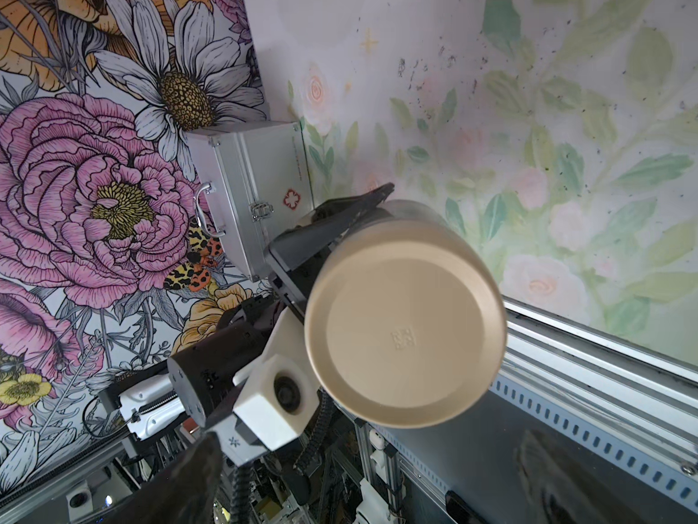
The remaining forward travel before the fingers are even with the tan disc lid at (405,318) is 2.9 cm.
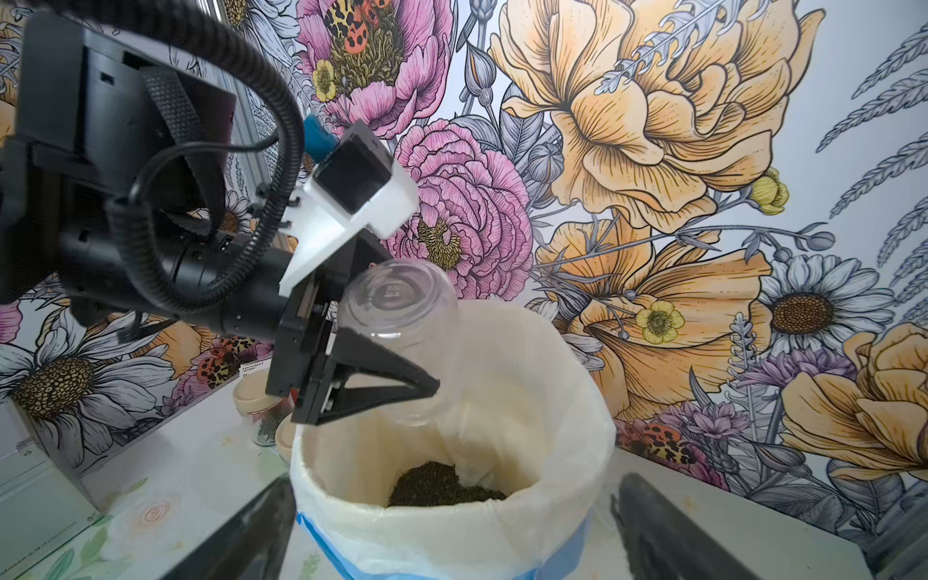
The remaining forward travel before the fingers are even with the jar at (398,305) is 14.0 cm.
